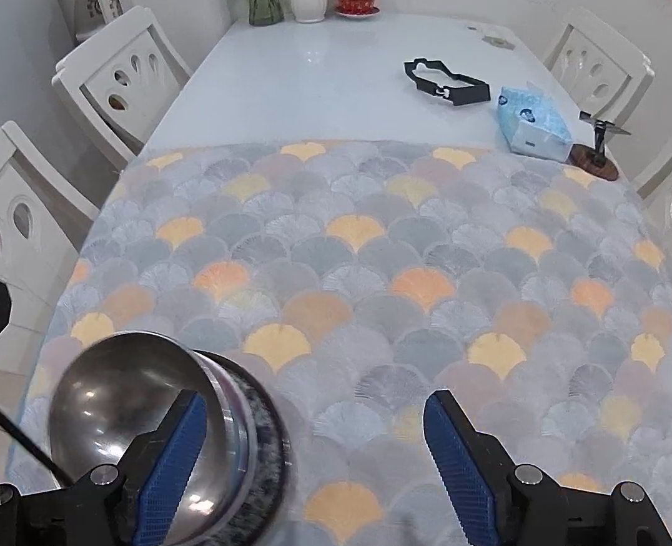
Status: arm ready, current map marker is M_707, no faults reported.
How much distance separates the camera from the spot at pixel (640,259)? Use centimeters.
37.0 centimetres
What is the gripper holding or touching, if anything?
Nothing between its fingers
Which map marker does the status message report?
The status message reports map marker M_707.
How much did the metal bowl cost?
I can't tell the bowl's price from a photo.
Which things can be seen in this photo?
There is a white table with a patterned cloth, white chairs, metal bowls, a blue tissue pack, a black strap, a small stand with a round brown base, and some pots at the far end.
